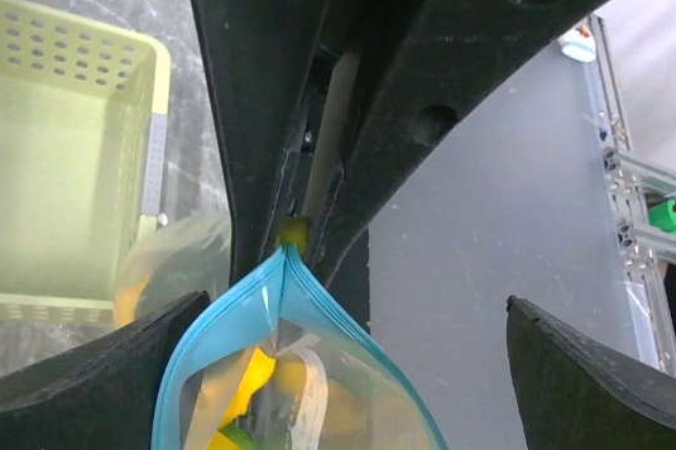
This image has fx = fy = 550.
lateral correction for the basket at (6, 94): 28.4cm left
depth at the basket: 41.7cm
